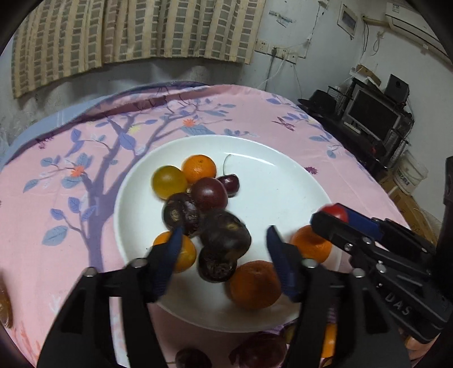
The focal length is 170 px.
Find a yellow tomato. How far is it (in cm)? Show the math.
Location: (169, 182)
Opposite edges: (151, 188), (184, 174)
Size in pixels = sqrt((184 - 151)**2 + (188 - 174)**2) = 36 px
True size ~ 3.9 cm
Distance from the camera = focal length * true size / size in pixels = 170 * 3.9 / 36 = 18.4 cm
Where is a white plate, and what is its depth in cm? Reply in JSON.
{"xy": [283, 158], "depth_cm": 25.8}
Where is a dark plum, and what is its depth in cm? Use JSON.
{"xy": [209, 193], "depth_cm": 16.9}
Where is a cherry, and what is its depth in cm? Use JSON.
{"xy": [231, 184], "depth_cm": 20.4}
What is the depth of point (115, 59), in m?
0.527
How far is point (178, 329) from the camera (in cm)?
10.5
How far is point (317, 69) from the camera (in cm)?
96.0
